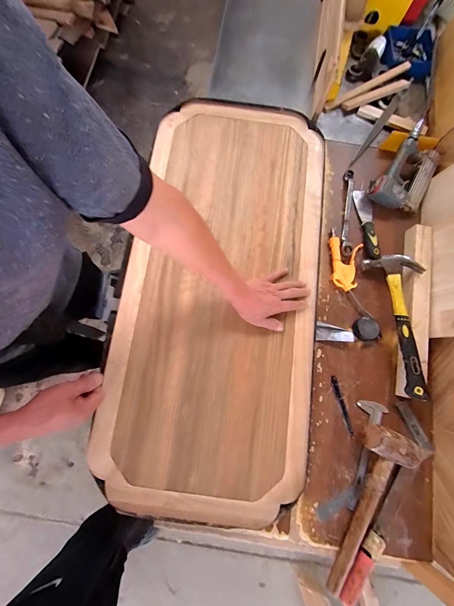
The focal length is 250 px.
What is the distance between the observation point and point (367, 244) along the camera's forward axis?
0.651 metres

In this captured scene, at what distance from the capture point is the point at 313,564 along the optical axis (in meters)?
1.098

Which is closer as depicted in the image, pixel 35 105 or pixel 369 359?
pixel 35 105

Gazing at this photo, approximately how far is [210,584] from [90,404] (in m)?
1.285

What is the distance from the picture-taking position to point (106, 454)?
0.523 m

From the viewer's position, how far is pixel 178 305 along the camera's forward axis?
0.591 metres

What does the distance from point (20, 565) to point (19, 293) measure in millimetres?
1547

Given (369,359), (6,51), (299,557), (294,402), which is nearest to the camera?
(6,51)

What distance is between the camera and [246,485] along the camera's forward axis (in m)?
0.510

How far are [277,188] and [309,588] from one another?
61.60 inches

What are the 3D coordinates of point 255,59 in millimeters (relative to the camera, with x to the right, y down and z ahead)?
(82, -712, 745)

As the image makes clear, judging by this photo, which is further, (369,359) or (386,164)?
(386,164)

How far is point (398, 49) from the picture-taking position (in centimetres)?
79.1

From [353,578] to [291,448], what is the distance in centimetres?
25.8

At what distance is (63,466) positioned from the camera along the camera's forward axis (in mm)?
1262

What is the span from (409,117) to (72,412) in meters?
1.106

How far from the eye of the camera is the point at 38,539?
3.833 feet

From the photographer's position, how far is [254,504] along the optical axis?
0.503 metres

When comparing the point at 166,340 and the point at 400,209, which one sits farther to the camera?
the point at 400,209

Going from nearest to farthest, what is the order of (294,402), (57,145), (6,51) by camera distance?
1. (6,51)
2. (57,145)
3. (294,402)

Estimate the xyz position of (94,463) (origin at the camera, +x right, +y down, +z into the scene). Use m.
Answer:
(-0.272, 0.328, 0.521)

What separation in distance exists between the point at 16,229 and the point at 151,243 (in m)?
0.156

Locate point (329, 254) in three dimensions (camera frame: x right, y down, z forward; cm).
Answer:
(26.3, -12.5, 65.3)
